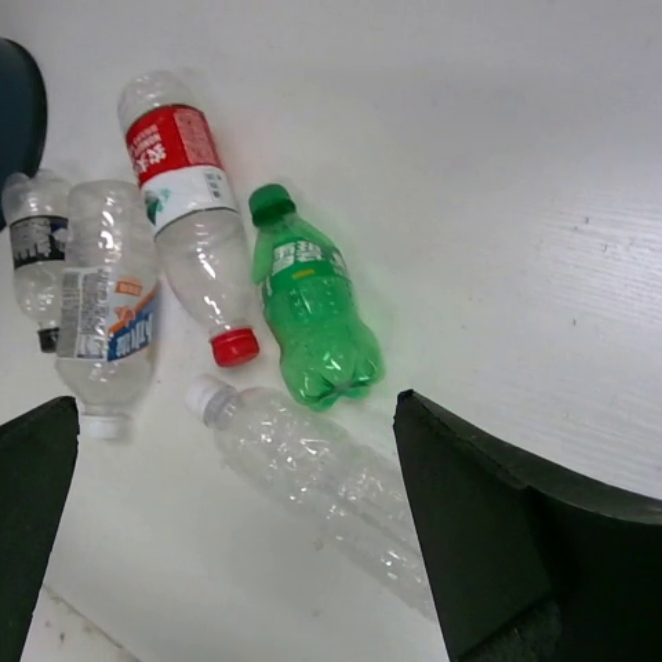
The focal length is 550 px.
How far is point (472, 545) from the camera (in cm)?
9.6
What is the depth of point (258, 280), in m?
0.366
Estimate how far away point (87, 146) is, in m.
0.502
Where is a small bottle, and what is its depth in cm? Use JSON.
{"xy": [109, 276], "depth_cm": 39.7}
